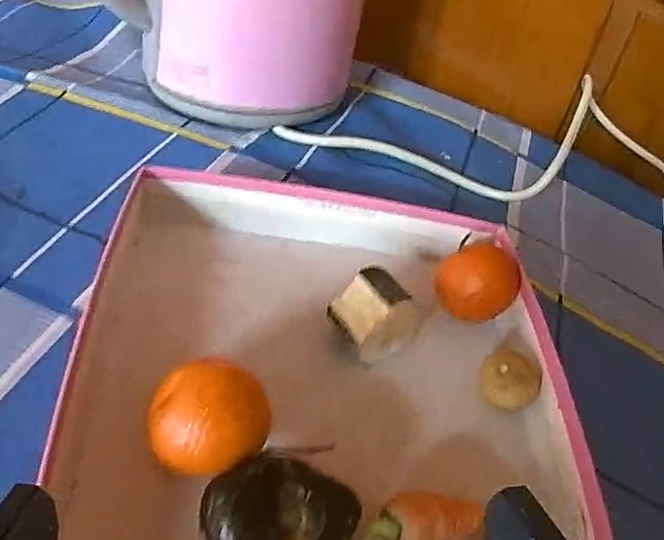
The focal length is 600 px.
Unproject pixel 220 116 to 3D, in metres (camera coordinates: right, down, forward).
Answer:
(-0.069, -0.097, 0.364)

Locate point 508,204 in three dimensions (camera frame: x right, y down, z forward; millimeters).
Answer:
(118, -44, 386)

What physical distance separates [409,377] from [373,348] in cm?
2.0

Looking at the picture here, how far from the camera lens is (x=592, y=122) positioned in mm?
474

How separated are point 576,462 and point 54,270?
0.23 meters

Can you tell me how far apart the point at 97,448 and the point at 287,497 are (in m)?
0.07

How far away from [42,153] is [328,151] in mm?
174

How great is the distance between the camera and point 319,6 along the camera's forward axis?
13.34 inches

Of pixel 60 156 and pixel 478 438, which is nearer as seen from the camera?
pixel 478 438

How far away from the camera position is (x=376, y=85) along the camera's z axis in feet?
1.52

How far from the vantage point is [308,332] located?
25.4 centimetres

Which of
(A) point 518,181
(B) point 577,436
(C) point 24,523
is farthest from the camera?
(A) point 518,181

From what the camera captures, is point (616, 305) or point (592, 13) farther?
point (592, 13)

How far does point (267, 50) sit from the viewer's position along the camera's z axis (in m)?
0.34

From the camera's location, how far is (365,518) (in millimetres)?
195

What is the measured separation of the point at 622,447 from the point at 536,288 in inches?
4.05

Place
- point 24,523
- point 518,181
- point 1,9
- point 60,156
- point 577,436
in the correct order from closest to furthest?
point 24,523
point 577,436
point 60,156
point 518,181
point 1,9

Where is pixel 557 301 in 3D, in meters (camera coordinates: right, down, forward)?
(0.129, 0.016, 0.324)

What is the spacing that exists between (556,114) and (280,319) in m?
0.36

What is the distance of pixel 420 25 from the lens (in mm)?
488

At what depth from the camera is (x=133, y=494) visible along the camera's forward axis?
0.18 m

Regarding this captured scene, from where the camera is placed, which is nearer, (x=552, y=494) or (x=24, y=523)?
(x=24, y=523)

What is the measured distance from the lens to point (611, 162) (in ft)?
1.59
